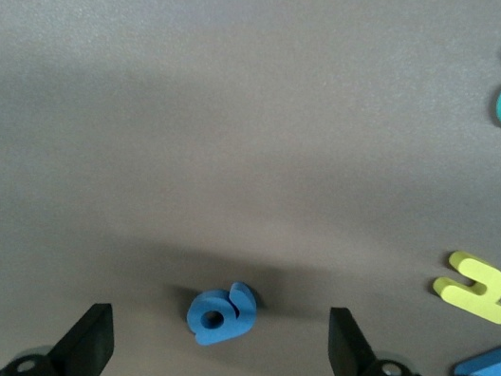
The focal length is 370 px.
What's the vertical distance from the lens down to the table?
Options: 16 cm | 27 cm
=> 16 cm
